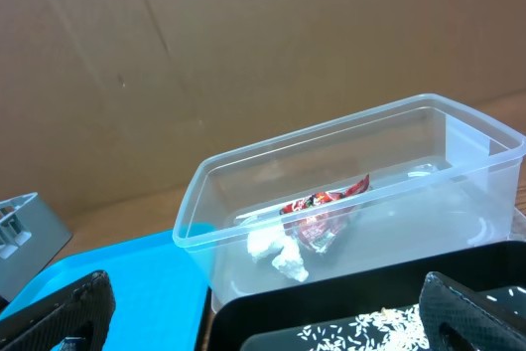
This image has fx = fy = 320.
lateral correction for the black tray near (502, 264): right
forward distance from the fingertips along the approach axis to the black tray (millimetres): 132
